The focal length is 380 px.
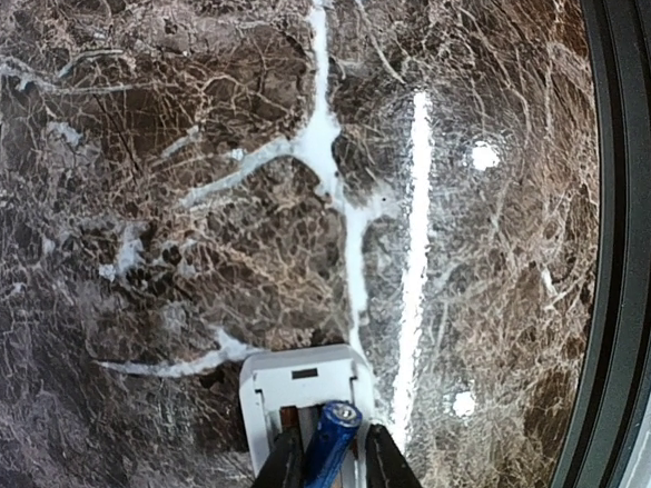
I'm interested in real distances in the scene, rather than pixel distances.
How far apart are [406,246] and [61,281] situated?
0.112m

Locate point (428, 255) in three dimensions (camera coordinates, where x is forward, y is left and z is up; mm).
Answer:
(116, -32, -3)

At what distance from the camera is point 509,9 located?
0.380 feet

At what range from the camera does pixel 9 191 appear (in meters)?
0.100

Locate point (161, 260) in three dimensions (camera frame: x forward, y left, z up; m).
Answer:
(0.108, 0.049, -0.005)

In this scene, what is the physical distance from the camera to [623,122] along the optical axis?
0.124 metres

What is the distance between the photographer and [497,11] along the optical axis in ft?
0.379

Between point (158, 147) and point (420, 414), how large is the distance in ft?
0.396

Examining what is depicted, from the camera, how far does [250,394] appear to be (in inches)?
3.80

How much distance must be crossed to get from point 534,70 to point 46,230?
0.594ft

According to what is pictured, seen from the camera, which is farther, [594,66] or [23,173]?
[594,66]

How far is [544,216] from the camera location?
12.0 centimetres

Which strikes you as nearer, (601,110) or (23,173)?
(23,173)

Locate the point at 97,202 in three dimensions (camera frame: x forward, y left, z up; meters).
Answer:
(0.104, 0.071, 0.013)

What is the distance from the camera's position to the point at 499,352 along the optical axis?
0.120 metres

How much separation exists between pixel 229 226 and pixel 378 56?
0.071 m

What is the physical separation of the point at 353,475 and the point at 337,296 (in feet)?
0.182

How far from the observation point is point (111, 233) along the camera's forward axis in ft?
0.346

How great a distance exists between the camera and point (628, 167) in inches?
4.90

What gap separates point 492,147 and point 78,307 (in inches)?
5.76
